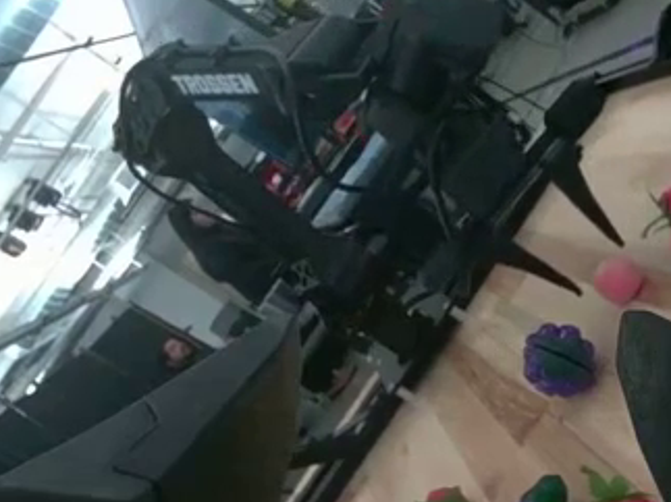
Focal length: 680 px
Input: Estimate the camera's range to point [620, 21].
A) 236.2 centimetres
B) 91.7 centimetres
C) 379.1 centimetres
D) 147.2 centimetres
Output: C
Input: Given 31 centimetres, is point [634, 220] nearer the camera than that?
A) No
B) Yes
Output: A
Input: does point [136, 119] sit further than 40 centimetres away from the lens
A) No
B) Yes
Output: B
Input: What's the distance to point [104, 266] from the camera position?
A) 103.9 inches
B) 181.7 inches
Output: B
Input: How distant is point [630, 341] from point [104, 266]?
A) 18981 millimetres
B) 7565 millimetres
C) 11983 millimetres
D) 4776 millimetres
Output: D
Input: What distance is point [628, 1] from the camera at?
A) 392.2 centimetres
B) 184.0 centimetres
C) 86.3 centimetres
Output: A
